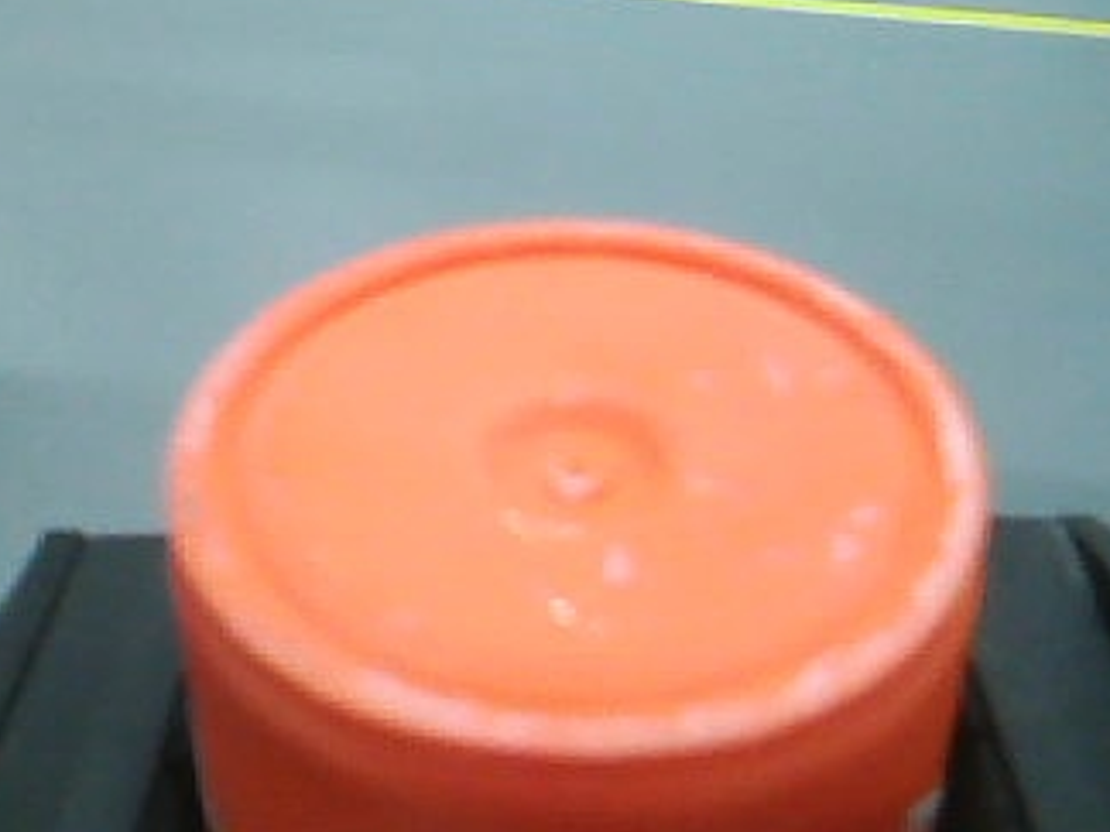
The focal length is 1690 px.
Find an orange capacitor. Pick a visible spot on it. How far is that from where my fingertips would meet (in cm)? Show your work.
Where the fingertips would meet: pixel (548, 596), depth ≈ 12.0 cm
Orange capacitor: pixel (577, 474), depth ≈ 8.7 cm
Forward = object depth - fingertip depth = 8.7 - 12.0 = -3.3 cm
Right of the fingertips ≈ 0.1 cm
Down from the fingertips ≈ -1.5 cm
Distance = √(forward² + right² + down²) = √((-3.3)² + 0.1² + (-1.5)²) = 3.6 cm
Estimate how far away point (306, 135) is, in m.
2.312
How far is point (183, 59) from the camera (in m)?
2.487
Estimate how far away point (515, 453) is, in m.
0.088
